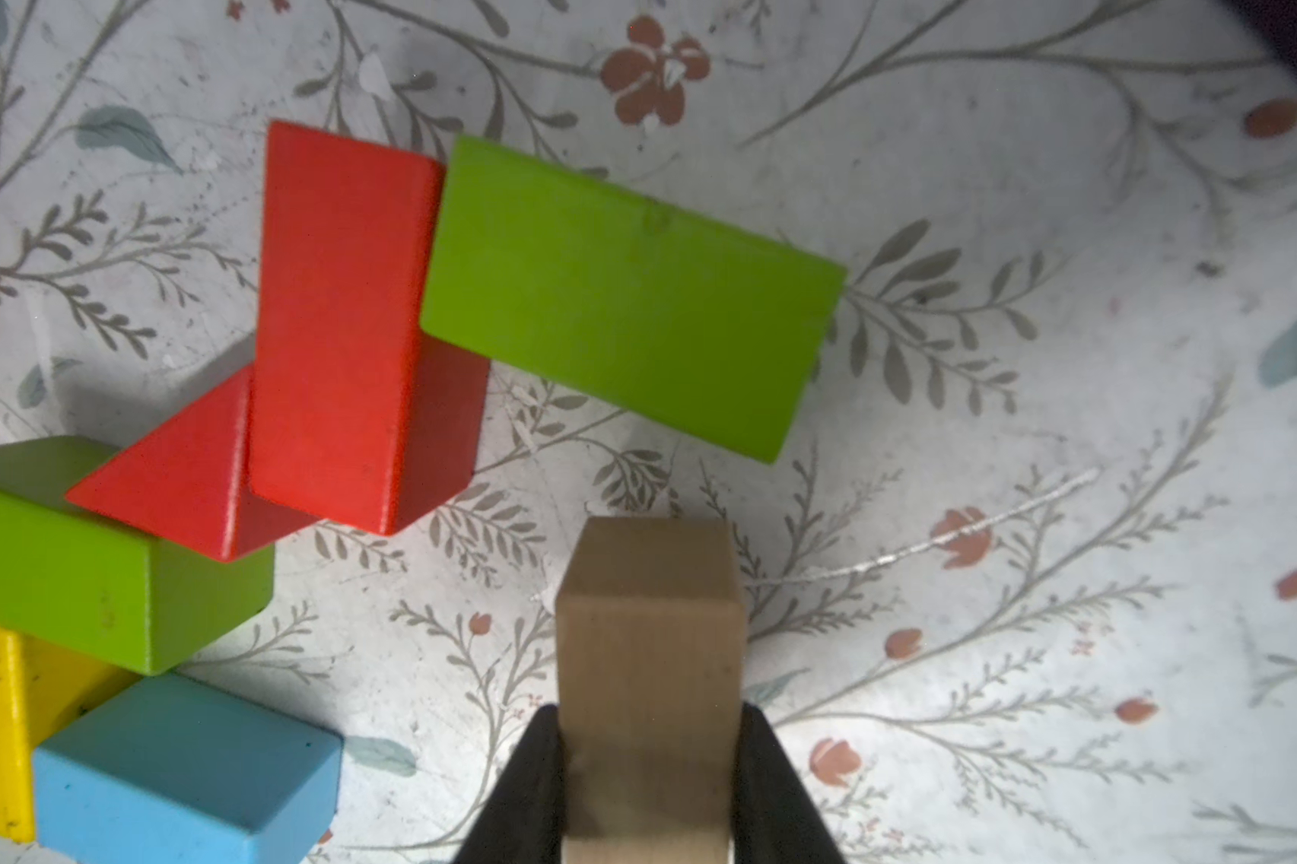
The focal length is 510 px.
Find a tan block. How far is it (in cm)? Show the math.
Position in the image: (651, 605)
Edges: (559, 709), (740, 715)
Span in pixels = sqrt((740 - 559)**2 + (715 - 709)**2) = 181 px
Real span ~ 2.9 cm
Distance from the camera = focal length * real span / span in pixels = 510 * 2.9 / 181 = 8.2 cm
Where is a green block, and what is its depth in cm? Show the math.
Position in the image: (590, 284)
Edges: (435, 234), (812, 366)
Span in pixels = sqrt((812 - 435)**2 + (366 - 234)**2) = 399 px
Real span ~ 6.0 cm
Distance from the camera = focal length * real span / span in pixels = 510 * 6.0 / 399 = 7.7 cm
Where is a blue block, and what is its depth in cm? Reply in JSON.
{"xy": [185, 785], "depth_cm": 12.1}
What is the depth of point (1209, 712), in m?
0.10
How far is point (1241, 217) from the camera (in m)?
0.09
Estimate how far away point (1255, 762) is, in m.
0.10
